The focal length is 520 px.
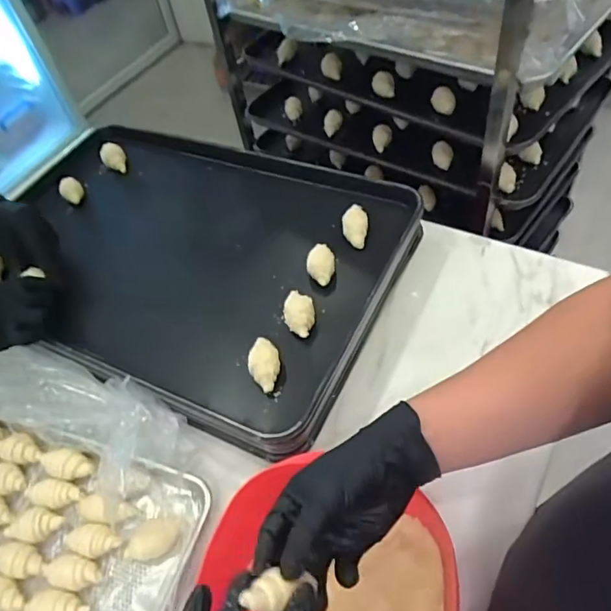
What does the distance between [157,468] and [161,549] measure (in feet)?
0.271

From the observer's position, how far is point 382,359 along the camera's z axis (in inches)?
24.03

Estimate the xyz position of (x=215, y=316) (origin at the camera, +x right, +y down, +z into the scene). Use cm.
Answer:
(-12.7, 1.5, 73.3)

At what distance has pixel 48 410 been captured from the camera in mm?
596

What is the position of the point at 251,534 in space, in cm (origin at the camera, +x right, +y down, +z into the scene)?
(-4.8, 20.5, 46.5)

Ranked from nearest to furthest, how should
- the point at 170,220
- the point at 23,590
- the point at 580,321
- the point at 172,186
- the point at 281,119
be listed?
the point at 580,321 → the point at 23,590 → the point at 170,220 → the point at 172,186 → the point at 281,119

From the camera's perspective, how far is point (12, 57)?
2113mm

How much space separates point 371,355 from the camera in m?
0.608

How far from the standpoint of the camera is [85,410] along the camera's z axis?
1.940 feet

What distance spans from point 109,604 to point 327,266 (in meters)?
0.431

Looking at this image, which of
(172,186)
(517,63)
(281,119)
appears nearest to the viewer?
(517,63)

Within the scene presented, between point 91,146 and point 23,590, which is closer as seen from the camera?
point 23,590

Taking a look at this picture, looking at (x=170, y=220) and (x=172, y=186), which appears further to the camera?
(x=172, y=186)

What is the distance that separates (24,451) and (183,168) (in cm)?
50.2

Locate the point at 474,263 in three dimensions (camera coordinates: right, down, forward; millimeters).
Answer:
(232, -58, 713)

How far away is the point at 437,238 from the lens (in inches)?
28.66

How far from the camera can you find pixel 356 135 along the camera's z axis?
3.302 ft

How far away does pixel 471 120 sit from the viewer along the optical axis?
80.0 centimetres

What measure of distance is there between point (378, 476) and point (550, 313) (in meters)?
0.188

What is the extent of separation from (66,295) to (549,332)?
0.591 metres

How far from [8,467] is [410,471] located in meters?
0.467

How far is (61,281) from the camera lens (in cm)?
70.1
